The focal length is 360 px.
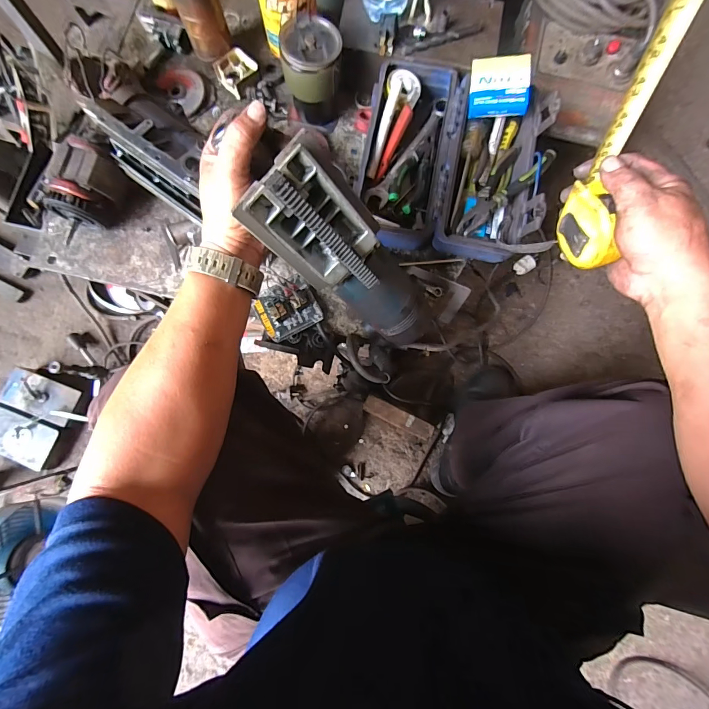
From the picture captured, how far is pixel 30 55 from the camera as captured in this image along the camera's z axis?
0.637 m

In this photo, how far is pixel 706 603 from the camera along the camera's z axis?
33.6cm

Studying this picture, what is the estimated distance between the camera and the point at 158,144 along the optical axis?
446 mm

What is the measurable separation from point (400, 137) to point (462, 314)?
0.426m

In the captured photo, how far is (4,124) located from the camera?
2.681ft

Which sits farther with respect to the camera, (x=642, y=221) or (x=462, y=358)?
(x=462, y=358)

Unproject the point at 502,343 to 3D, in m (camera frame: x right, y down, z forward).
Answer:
(0.349, -0.026, 0.858)

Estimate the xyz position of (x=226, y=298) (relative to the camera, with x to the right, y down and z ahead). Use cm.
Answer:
(-11.8, -5.1, 33.4)

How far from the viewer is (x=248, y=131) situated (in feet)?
0.945

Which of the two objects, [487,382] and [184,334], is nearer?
[184,334]

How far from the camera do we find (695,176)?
91.3 centimetres

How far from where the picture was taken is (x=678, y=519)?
0.324 metres

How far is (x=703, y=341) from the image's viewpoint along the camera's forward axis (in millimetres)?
289

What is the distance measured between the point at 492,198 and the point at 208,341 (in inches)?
16.84

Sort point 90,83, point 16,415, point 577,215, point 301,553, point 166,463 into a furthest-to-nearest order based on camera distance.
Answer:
point 16,415 > point 90,83 > point 301,553 > point 577,215 > point 166,463

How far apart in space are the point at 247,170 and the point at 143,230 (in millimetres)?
361

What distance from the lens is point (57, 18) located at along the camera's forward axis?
3.439 ft

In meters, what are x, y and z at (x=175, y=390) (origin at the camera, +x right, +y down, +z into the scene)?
(-0.146, 0.029, 0.297)

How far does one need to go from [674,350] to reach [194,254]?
42.5 cm

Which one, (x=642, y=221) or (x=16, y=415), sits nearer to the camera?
(x=642, y=221)

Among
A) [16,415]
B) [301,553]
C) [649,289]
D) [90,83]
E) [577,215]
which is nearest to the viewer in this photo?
[649,289]

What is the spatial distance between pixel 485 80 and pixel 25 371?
39.88 inches

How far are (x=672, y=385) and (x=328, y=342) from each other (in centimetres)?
39.0
